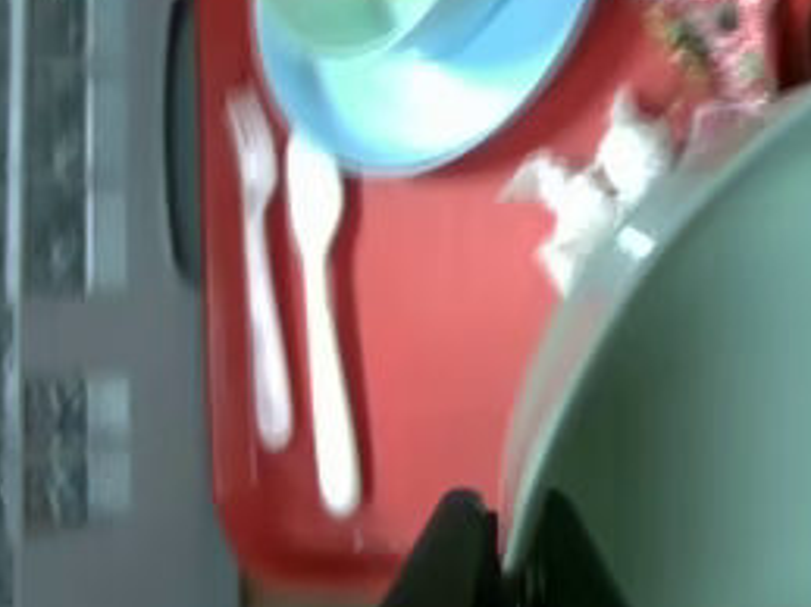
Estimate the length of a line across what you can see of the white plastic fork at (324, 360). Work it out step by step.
Real size ~ 15.5 cm
Opposite edges: (312, 144), (334, 516)
Size in the image = sqrt((334 - 312)**2 + (516 - 144)**2) = 373 px
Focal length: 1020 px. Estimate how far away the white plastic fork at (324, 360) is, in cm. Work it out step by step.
Depth = focal length * real size / size in the image = 1020 * 15.5 / 373 = 42.4 cm
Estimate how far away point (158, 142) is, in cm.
46.9
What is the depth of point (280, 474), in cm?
44.4
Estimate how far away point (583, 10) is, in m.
0.35
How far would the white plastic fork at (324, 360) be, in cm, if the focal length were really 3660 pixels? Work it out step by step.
Depth = focal length * real size / size in the image = 3660 * 15.5 / 373 = 152.1 cm
